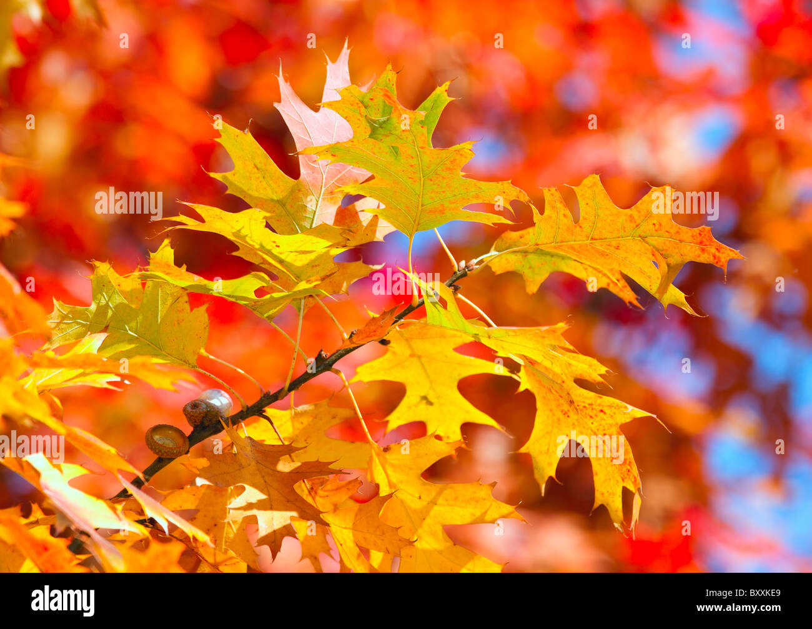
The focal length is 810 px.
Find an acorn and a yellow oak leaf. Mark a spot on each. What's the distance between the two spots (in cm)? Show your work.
Acorn: pixel (208, 407), depth ≈ 32.5 cm
Yellow oak leaf: pixel (608, 245), depth ≈ 34.8 cm
Difference across the image ≈ 17.9 cm
Depth difference = 34.8 − 32.5 = 2.3 cm
Total distance = √(difference across the image² + depth difference²) = √(17.9² + 2.3²) = 18.0 cm
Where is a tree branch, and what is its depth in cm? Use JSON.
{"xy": [273, 396], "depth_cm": 33.0}
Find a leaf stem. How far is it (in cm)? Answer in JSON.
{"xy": [297, 344], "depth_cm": 34.5}
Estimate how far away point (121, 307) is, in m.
0.34
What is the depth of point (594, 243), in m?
0.35
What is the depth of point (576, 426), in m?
0.34
